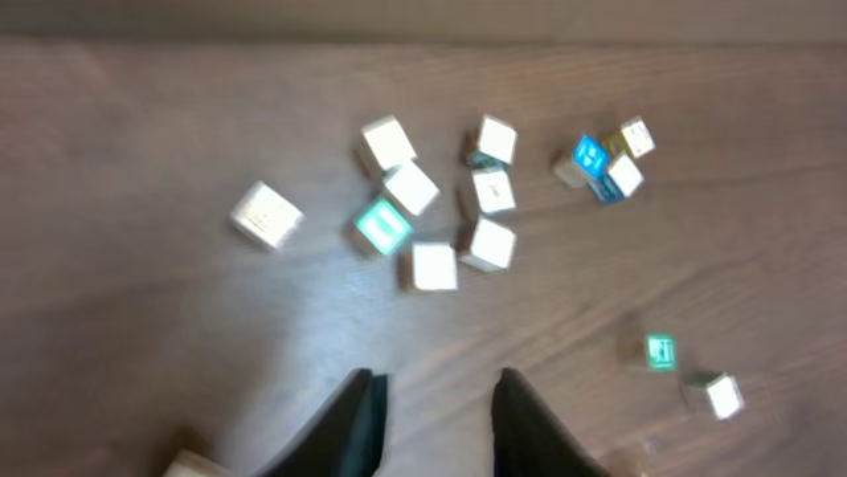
The axial distance from the jaws to the green-faced cube at (380, 225) is 7.9 inches.
For alignment with the green-faced cube at (380, 225), the direction of travel is left.
The along-axis distance from the fingertips to the white-sided cube at (266, 216) works out to 7.0 inches.
The z-distance from the camera to the blue-faced cube at (580, 166) is 14.6 inches.
Measured against the claw, the blue-faced cube at (580, 166) lies right.
